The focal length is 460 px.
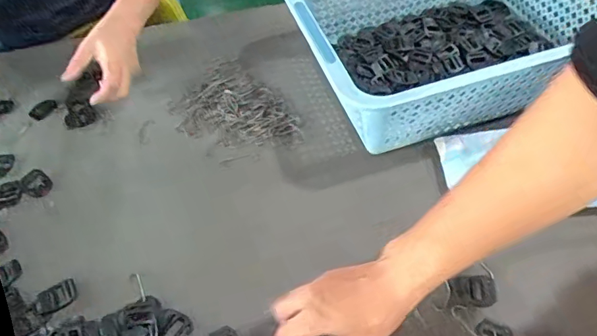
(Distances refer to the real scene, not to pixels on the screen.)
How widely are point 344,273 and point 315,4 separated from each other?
426 mm

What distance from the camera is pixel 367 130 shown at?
528 mm

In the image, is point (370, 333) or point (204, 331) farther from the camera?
point (204, 331)

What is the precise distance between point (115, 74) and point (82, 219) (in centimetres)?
18.9

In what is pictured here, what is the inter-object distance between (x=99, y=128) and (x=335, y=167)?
1.080 feet

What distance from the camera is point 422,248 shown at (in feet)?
1.106

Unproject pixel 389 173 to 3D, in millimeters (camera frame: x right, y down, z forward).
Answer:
(110, 7, 553)

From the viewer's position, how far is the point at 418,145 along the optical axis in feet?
1.852

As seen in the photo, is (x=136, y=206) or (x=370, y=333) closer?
(x=370, y=333)

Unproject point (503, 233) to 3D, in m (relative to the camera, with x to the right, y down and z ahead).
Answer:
(0.142, 0.046, 0.319)

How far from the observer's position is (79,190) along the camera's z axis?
0.560m

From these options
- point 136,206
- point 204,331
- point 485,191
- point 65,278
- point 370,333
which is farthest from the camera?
point 136,206

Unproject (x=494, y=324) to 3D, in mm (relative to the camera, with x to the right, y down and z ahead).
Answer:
(180, 144, 421)

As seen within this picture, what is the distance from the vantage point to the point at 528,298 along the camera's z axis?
434 millimetres

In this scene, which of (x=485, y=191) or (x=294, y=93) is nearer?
(x=485, y=191)

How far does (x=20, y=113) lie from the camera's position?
2.156ft

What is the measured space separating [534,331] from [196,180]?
0.385 meters

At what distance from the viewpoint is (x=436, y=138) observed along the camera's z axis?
56.3 cm

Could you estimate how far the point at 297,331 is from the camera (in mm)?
370

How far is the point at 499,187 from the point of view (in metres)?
0.313

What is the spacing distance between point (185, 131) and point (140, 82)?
11.1 cm

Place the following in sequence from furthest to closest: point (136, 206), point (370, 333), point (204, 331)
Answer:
point (136, 206) > point (204, 331) > point (370, 333)

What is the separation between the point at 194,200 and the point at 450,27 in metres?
0.452
